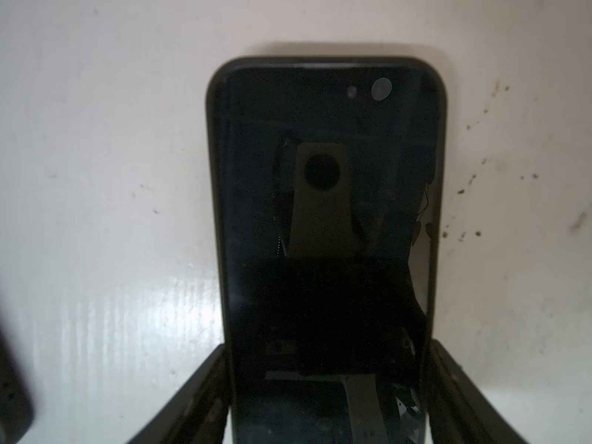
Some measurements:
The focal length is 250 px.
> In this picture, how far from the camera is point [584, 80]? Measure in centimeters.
7.4 cm, roughly.
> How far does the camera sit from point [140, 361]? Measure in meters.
About 0.111 m from the camera.
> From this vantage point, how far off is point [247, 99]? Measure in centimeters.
Roughly 7.8 cm.
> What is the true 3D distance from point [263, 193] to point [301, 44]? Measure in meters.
About 0.050 m.
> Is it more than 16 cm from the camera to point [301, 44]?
no
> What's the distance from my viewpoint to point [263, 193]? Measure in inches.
3.2 in or so.
